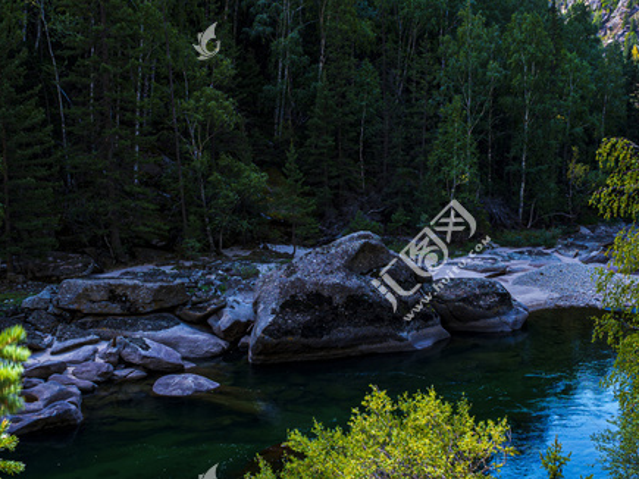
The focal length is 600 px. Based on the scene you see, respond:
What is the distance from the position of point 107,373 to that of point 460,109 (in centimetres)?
2821

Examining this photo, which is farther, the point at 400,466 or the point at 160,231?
the point at 160,231

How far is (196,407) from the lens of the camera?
16359 millimetres

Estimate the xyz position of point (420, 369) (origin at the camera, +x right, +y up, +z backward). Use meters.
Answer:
(3.36, -4.22, -18.99)

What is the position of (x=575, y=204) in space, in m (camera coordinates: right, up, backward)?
(20.58, 2.81, -45.31)

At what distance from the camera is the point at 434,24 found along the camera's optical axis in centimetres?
4626

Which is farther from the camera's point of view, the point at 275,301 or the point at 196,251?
the point at 196,251

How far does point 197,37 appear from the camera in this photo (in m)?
35.4

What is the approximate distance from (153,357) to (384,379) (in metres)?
6.89

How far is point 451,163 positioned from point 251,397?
25.0 m

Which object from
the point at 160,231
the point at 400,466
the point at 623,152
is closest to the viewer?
the point at 400,466

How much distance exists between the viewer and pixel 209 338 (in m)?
20.9

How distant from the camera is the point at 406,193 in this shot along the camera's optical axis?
41.7 metres

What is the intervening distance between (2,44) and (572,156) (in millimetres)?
41272

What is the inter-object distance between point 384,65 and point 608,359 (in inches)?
1291

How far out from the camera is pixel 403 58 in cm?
4681

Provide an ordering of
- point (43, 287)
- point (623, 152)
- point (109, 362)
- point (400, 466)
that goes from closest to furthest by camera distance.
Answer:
1. point (400, 466)
2. point (623, 152)
3. point (109, 362)
4. point (43, 287)

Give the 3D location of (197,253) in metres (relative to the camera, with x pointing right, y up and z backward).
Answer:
(-5.52, -0.71, -30.29)

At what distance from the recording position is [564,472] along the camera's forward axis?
11513 mm

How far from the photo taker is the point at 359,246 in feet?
73.0

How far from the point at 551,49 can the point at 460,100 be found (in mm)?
13376

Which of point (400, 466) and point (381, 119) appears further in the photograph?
point (381, 119)

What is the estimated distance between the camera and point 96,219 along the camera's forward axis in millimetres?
29102
